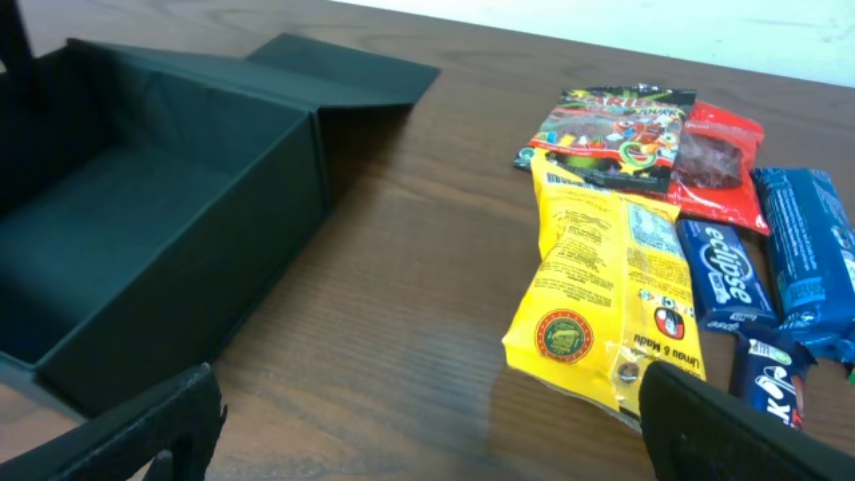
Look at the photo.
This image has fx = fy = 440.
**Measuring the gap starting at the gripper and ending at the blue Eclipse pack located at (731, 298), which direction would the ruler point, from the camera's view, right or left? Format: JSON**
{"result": "right"}

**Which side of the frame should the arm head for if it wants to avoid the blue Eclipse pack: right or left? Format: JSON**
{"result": "left"}

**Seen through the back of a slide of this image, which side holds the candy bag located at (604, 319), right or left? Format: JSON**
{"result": "left"}

